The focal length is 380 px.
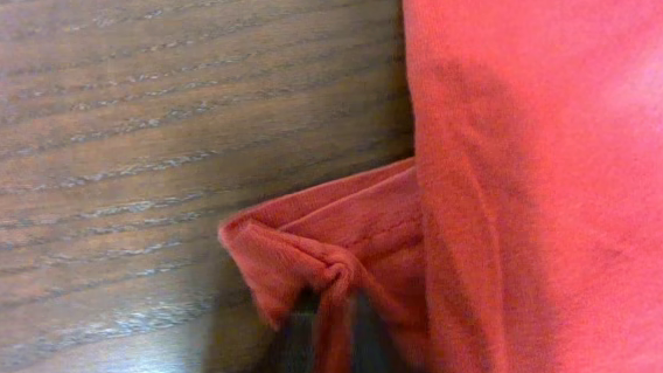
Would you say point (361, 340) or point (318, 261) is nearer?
point (361, 340)

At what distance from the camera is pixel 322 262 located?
0.320ft

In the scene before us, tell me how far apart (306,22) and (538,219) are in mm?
85

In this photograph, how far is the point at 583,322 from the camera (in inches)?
3.83

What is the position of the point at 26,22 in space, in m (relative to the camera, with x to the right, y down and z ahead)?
(-0.085, -0.046, 0.103)

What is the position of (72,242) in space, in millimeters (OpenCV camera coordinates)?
(-68, 15, 98)

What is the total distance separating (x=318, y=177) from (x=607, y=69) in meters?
0.090

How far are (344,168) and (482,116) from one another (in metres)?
0.041

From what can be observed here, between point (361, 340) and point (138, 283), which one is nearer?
point (361, 340)

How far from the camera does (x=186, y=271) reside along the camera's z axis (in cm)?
10.0

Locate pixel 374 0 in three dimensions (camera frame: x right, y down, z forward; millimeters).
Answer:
(13, -57, 114)

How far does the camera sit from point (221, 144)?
0.343 feet

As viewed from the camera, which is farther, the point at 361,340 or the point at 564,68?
the point at 564,68

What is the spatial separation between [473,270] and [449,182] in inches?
0.92

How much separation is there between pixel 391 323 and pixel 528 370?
1.39 inches

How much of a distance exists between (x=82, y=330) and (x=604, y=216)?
0.141m

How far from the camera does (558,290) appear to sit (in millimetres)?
98

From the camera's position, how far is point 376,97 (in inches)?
4.35

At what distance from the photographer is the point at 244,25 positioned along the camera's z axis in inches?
4.30

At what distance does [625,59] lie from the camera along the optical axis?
0.109m

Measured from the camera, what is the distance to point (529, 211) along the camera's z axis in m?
0.101
